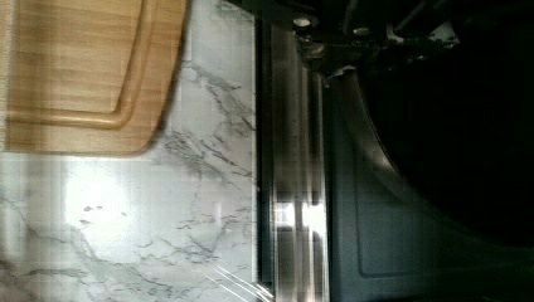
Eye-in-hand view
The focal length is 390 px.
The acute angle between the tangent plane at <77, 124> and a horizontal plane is 8 degrees.
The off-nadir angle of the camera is 17 degrees.
